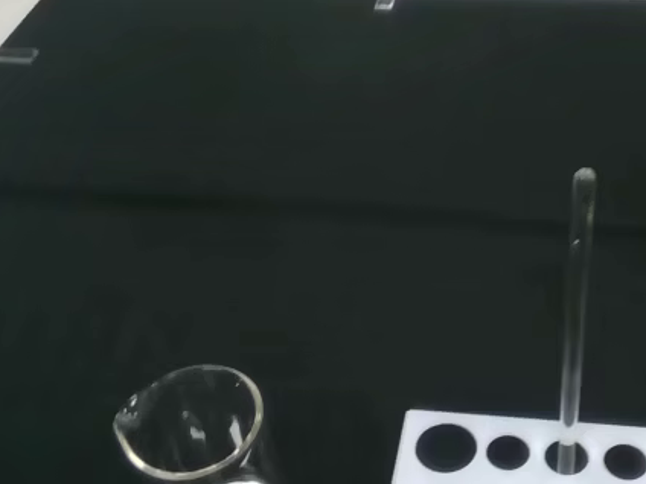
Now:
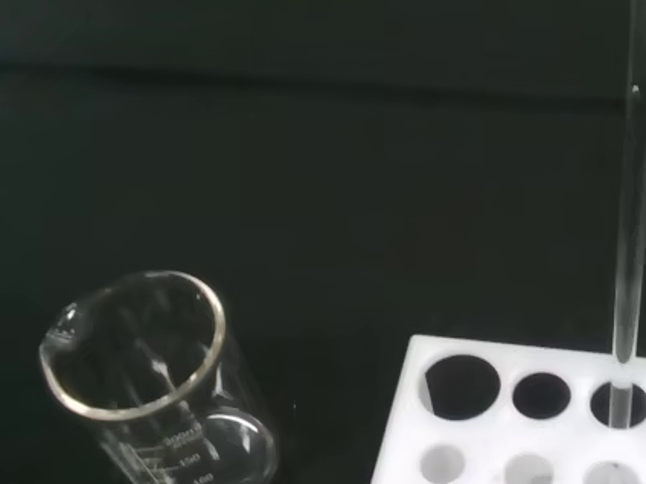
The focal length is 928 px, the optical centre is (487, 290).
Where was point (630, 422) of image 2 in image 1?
[574, 469]
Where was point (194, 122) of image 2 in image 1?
[197, 237]
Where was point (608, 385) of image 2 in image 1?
[557, 443]
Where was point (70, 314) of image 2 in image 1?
[133, 401]
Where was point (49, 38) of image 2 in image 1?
[63, 164]
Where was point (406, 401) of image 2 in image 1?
[406, 459]
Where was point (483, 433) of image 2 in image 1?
[466, 480]
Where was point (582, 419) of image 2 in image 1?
[539, 468]
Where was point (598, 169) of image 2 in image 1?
[537, 274]
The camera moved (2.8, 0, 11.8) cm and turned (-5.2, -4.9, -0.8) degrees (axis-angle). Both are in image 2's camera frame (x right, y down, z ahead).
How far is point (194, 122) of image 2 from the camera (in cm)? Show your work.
Same point in image 1: (197, 237)
Lens distortion: small
With the camera's turn undone = (197, 237) rotated by (5.2, 4.9, 0.8) degrees = (281, 150)
Parallax in x = 281 - 194 = 87 px
Pixels from centre = 281 - 487 = -206 px
Depth = (focal length · move right - pixels from centre · move ahead) / parallax = (928 · 2.8 - (-206) · 11.8) / 87 = (2598.4 - (-2430.8)) / 87 = 5029.2 / 87 = 57.8 cm
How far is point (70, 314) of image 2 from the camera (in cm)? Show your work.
Same point in image 1: (133, 401)
Lens distortion: small
With the camera's turn undone = (133, 401) rotated by (5.2, 4.9, 0.8) degrees = (222, 310)
Parallax in x = 222 - 70 = 152 px
Pixels from centre = 222 - 487 = -265 px
Depth = (focal length · move right - pixels from centre · move ahead) / parallax = (928 · 2.8 - (-265) · 11.8) / 152 = (2598.4 - (-3127)) / 152 = 5725.4 / 152 = 37.7 cm
